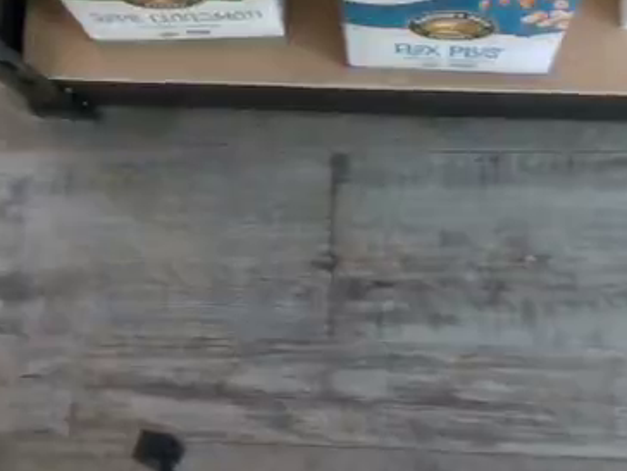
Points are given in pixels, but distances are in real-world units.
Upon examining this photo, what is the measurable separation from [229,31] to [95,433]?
0.293 metres

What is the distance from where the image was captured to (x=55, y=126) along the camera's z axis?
75.6 cm

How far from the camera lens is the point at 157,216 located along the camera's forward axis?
0.740 meters

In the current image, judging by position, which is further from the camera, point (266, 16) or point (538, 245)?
point (538, 245)

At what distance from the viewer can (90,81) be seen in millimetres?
678

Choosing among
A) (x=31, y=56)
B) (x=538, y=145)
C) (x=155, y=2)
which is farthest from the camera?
(x=538, y=145)

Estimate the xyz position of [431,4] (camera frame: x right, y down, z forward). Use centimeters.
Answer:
(6.3, -12.3, 54.8)

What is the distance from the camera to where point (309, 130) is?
73.9 cm

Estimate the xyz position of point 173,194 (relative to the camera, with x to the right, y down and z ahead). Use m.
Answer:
(-0.101, -0.030, 0.741)

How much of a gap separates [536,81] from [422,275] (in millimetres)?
154

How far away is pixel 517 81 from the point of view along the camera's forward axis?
652mm

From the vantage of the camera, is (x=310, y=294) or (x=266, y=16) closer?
(x=266, y=16)

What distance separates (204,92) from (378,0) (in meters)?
0.187

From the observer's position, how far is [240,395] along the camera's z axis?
71.9 centimetres

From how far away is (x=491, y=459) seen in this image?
2.291 feet

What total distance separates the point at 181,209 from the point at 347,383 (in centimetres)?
17.0

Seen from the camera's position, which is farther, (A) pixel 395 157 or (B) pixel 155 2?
(A) pixel 395 157

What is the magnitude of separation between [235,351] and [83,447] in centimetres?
12.4

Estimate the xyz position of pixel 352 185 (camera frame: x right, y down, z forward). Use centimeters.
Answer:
(2.7, -3.5, 73.0)

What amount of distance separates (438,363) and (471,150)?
0.149 meters

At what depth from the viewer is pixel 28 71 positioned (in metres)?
0.643

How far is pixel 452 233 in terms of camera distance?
2.359ft

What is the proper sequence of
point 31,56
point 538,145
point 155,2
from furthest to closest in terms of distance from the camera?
point 538,145
point 31,56
point 155,2
